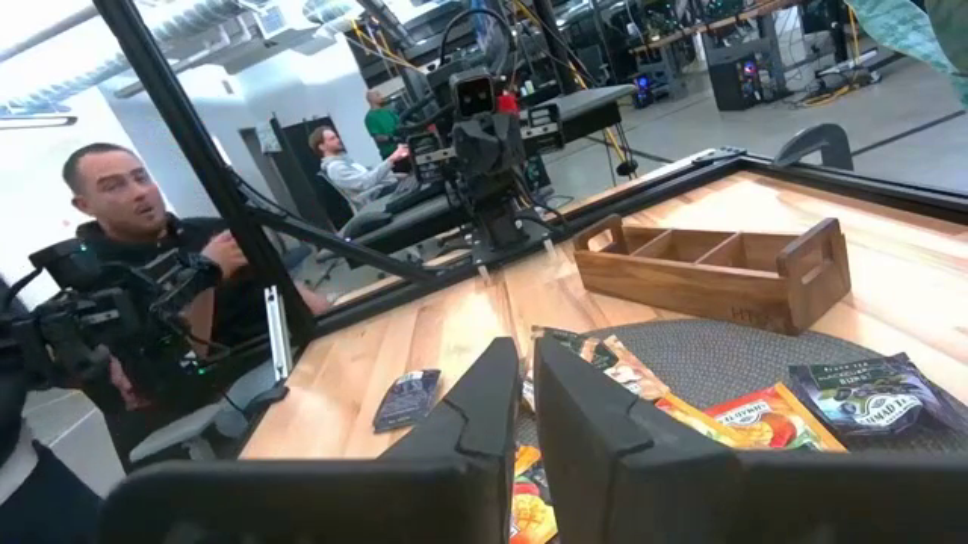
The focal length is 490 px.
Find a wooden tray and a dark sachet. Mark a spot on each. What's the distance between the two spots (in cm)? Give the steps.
Wooden tray: pixel (758, 280), depth ≈ 36.5 cm
Dark sachet: pixel (871, 398), depth ≈ 27.4 cm
Offset in the image plane ≈ 6.7 cm
Depth offset = 36.5 − 27.4 = 9.1 cm
Straight-line distance = √(offset in the image plane² + depth offset²) = √(6.7² + 9.1²) = 11.3 cm
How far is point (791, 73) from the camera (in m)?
4.535
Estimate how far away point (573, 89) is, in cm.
145.2
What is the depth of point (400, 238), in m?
1.074
